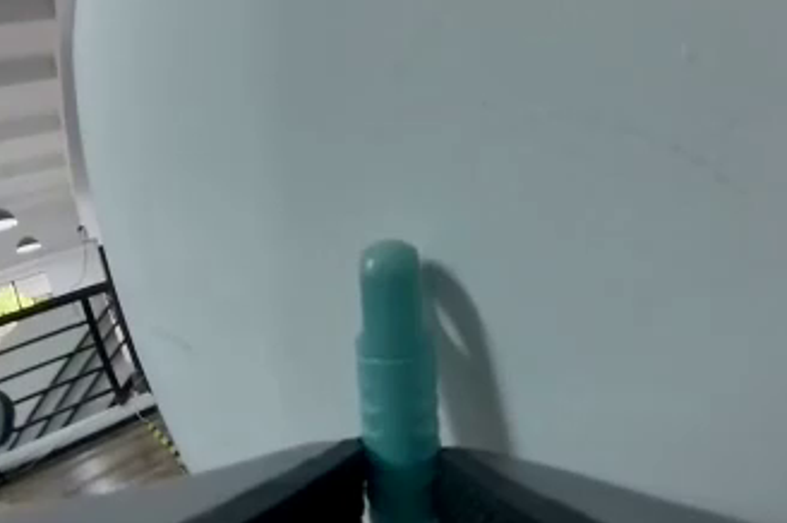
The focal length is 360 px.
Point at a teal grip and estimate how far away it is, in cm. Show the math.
Location: (394, 351)
Edges: (360, 408), (434, 403)
Span in pixels = √((434 - 360)² + (408 - 403)²) = 74 px
Real span ≈ 2.1 cm
Distance from the camera = focal length × real span / span in pixels = 360 × 2.1 / 74 = 10.2 cm
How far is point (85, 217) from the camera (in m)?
3.039
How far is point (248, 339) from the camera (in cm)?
23.4
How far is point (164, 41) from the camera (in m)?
0.231
